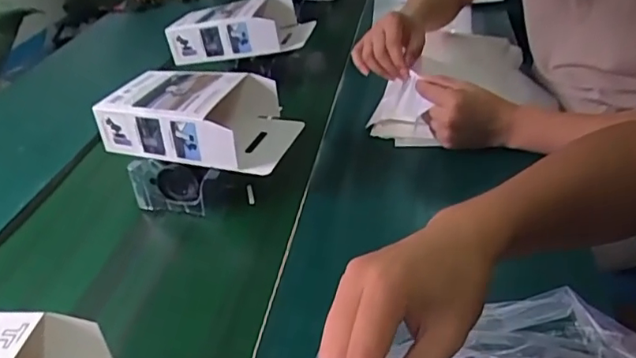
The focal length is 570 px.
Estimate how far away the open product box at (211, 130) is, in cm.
81.3
